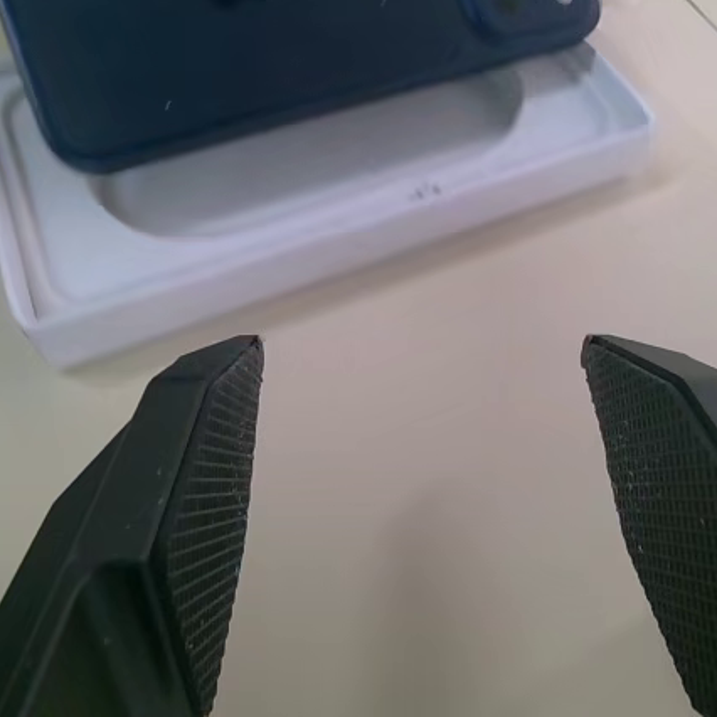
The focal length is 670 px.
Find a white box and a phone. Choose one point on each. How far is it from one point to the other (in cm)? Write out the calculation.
White box: pixel (116, 261), depth ≈ 17.9 cm
Phone: pixel (196, 10), depth ≈ 16.6 cm
Difference in the image plane ≈ 6.7 cm
Depth difference = 17.9 - 16.6 = 1.3 cm
Distance = √(difference in the image plane² + depth difference²) = √(6.7² + 1.3²) = 6.8 cm
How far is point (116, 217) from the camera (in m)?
0.186
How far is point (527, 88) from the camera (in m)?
0.222
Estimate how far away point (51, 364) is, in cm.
16.3
